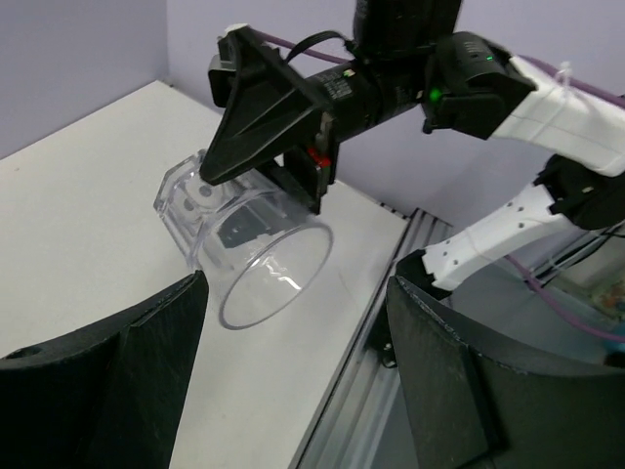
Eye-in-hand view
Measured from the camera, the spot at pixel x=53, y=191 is 67.3 centimetres away.
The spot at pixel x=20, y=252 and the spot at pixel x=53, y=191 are 13.4 centimetres apart.
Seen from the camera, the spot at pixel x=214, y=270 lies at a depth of 20.2 centimetres.
